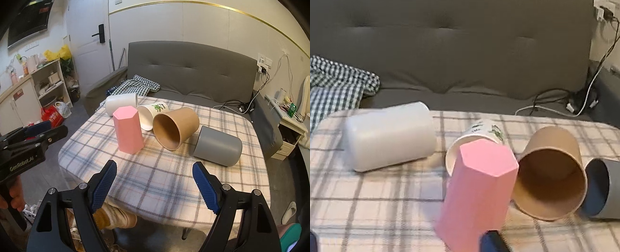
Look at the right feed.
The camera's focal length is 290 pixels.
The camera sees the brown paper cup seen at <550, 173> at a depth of 366 mm.
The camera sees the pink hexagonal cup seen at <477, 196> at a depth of 226 mm.
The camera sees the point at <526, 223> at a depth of 303 mm.
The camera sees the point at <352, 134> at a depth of 298 mm.
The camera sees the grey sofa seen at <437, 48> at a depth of 983 mm.
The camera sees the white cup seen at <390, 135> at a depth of 315 mm.
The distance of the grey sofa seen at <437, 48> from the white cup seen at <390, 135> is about 724 mm.
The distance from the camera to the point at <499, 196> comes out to 228 mm.
